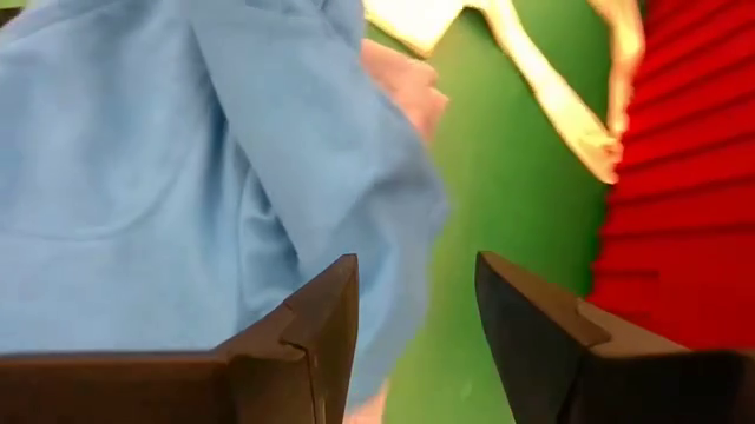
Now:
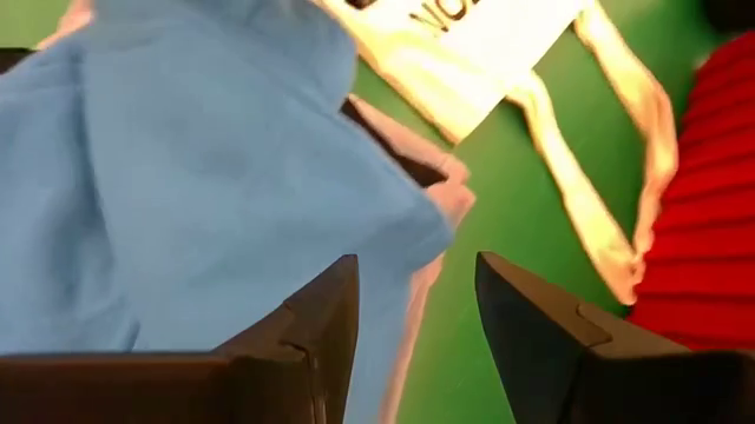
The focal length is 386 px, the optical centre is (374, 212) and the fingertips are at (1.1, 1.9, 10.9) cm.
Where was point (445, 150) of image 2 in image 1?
[414, 62]
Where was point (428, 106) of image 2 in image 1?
[387, 21]
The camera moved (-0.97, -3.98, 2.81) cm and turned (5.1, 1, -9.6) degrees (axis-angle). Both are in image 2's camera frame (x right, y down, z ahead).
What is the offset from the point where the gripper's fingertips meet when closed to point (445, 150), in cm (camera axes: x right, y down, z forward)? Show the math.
Match in image 1: (414, 62)
Lens distortion: small
Corrected for the turn = (414, 62) rotated by (-5.1, -1, 9.6) degrees = (427, 108)
Shift in y = 108 - 150 = -42 px
Pixels from centre = 108 - 212 = -104 px
Depth = (focal length × move down - pixels from centre × move ahead) / shift = (386 × (-3.98) - (-104) × 2.81) / (-42) = (-1536.28 - (-292.24)) / (-42) = -1244.04 / (-42) = 29.6 cm
Right of the camera = (x - centre x) × depth / focal length = (445 - 374) × 29.6 / 386 = 5.4 cm
Down from the camera = (y - centre y) × depth / focal length = (150 - 212) × 29.6 / 386 = -4.8 cm
From the fingertips = (right, down, depth) - fingertips = (5.4, -4.8, 29.6) - (1.1, 1.9, 10.9) = (4.3, -6.7, 18.7) cm
Between the fingers? no
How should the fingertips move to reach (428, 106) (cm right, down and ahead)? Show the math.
Match in image 1: (387, 21)
Lens distortion: small
Corrected for the turn = (387, 21) rotated by (-5.1, -1, 9.6) degrees = (408, 66)
Shift in y = 66 - 106 = -40 px
Pixels from centre = 66 - 212 = -146 px
Depth = (focal length × move down - pixels from centre × move ahead) / shift = (386 × (-3.98) - (-146) × 2.81) / (-40) = (-1536.28 - (-410.26)) / (-40) = -1126.02 / (-40) = 28.2 cm
Right of the camera = (x - centre x) × depth / focal length = (428 - 374) × 28.2 / 386 = 3.9 cm
Down from the camera = (y - centre y) × depth / focal length = (106 - 212) × 28.2 / 386 = -7.7 cm
From the fingertips = (right, down, depth) - fingertips = (3.9, -7.7, 28.2) - (1.1, 1.9, 10.9) = (2.8, -9.6, 17.3) cm
Between the fingers? no
